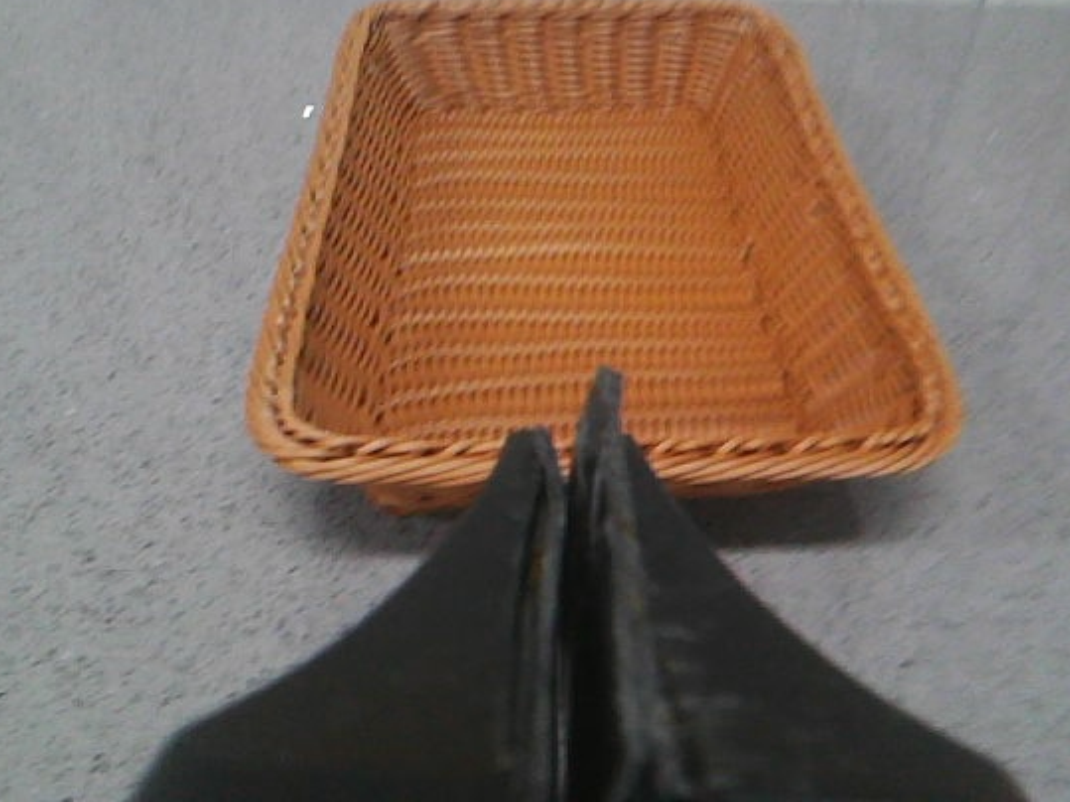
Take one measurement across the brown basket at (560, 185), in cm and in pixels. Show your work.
Physical size ~ 24.4 cm
Opposite edges: (283, 261), (882, 230)
Apparent size = sqrt((882 - 283)**2 + (261 - 230)**2) = 600 px
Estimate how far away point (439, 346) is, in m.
0.426
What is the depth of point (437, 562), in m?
0.087
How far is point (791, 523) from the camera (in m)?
0.376
